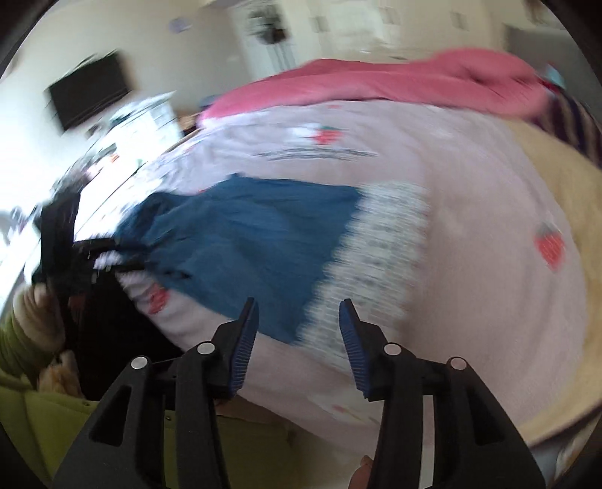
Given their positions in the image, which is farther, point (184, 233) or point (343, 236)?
point (184, 233)

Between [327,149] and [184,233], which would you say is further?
[327,149]

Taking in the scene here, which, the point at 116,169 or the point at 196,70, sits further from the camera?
the point at 196,70

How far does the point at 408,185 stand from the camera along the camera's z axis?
8.70 inches

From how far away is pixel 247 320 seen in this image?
0.316 feet

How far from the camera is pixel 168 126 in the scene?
1559mm

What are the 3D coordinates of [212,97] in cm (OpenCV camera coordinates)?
(-102.5, -177.0, 216.2)

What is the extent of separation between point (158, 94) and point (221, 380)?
267.7cm

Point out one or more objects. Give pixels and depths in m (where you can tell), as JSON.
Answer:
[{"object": "white lace hem", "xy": [380, 255]}, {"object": "bed", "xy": [488, 300], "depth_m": 0.140}, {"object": "black screen", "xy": [90, 95]}]

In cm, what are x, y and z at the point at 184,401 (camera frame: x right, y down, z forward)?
(-3.2, 4.3, 4.9)

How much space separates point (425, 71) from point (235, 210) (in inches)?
41.16

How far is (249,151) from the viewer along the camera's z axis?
53.3cm

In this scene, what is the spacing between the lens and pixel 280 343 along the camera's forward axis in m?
0.187

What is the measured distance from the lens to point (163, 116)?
58.31 inches

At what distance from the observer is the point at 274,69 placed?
108.90 inches

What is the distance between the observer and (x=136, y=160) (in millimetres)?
1377

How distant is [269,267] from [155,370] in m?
0.167

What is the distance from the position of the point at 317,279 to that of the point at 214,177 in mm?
404
